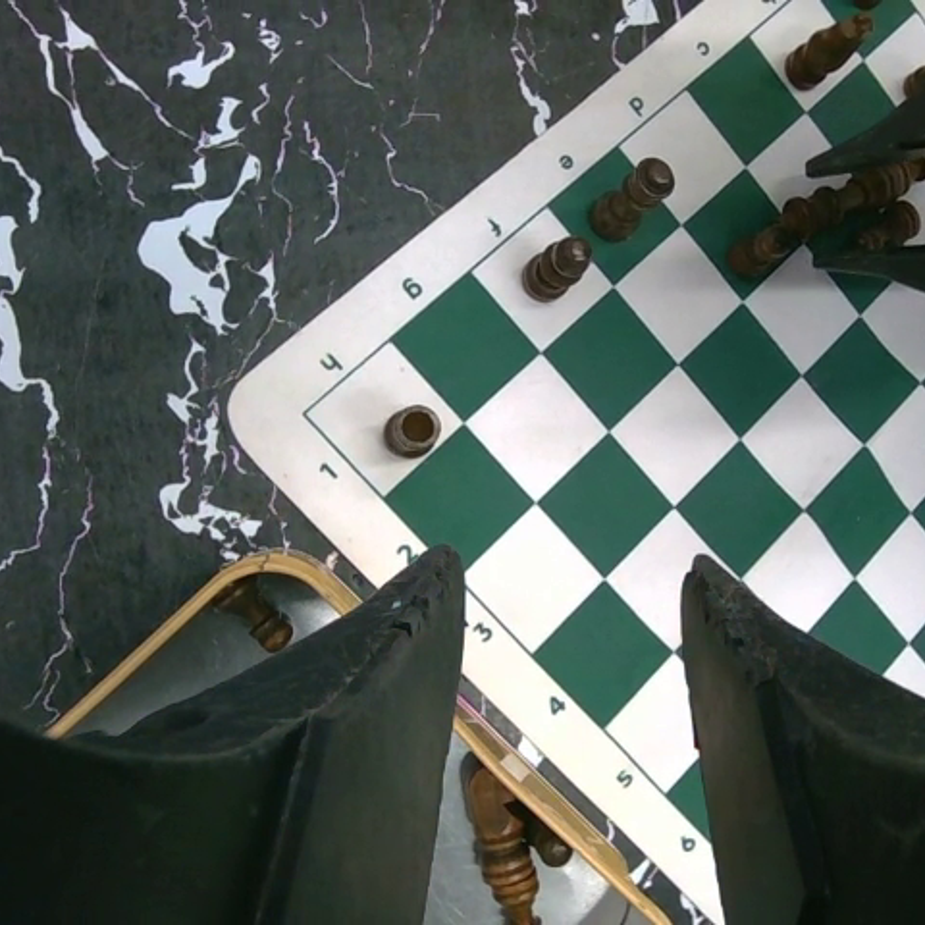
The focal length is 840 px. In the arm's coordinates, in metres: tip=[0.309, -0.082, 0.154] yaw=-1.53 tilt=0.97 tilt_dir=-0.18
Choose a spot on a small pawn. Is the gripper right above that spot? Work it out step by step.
Small pawn: pixel (833, 43)
Where the gripper would land: (447, 544)
Offset right in the image ≈ 0.132 m
Offset up in the image ≈ 0.181 m
Image right, in the arm's axes = (cos(yaw), sin(yaw)) = (cos(-1.53), sin(-1.53)) = (0.041, -0.999)
Image up, in the arm's axes = (-sin(yaw), cos(yaw)) = (0.999, 0.041)
Move = offset right · image right + offset up · image up = 0.132 · (0.041, -0.999) + 0.181 · (0.999, 0.041) = (0.186, -0.124) m
Target = tip + move = (0.309, -0.082) + (0.186, -0.124) = (0.495, -0.206) m
Length of the move = √(0.186² + (-0.124)²) = 0.224 m
Lined up (within 0.02 m)? 0.224 ≥ 0.02, so no
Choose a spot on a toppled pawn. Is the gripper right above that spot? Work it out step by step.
Toppled pawn: pixel (554, 268)
Where the gripper would land: (447, 544)
Offset right in the image ≈ 0.029 m
Offset up in the image ≈ 0.089 m
Image right, in the arm's axes = (cos(yaw), sin(yaw)) = (cos(-1.53), sin(-1.53)) = (0.041, -0.999)
Image up, in the arm's axes = (-sin(yaw), cos(yaw)) = (0.999, 0.041)
Move = offset right · image right + offset up · image up = 0.029 · (0.041, -0.999) + 0.089 · (0.999, 0.041) = (0.090, -0.025) m
Target = tip + move = (0.309, -0.082) + (0.090, -0.025) = (0.399, -0.107) m
Length of the move = √(0.090² + (-0.025)²) = 0.093 m
Lined up (within 0.02 m)? 0.093 ≥ 0.02, so no
